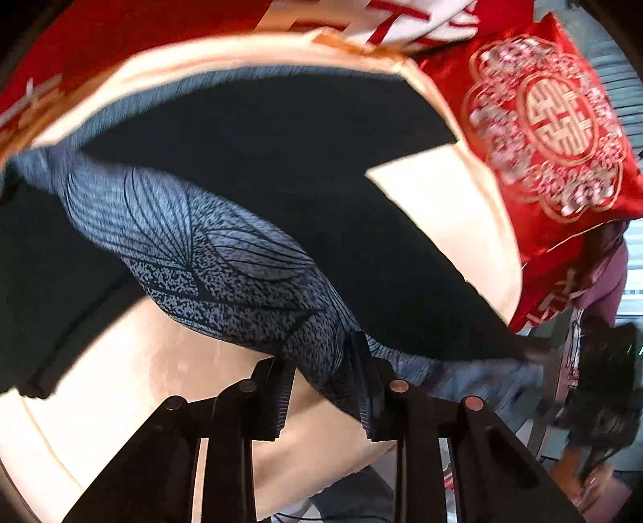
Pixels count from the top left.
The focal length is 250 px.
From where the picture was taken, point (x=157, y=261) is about 12.1 cm away.
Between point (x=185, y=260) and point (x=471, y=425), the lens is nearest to point (x=471, y=425).
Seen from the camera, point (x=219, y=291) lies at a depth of 13.0 cm.
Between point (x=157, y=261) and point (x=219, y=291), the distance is 4.3 cm.
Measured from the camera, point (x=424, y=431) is 5.3 cm away.
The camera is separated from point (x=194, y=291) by 12.7 cm.
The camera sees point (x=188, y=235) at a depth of 12.8 cm.
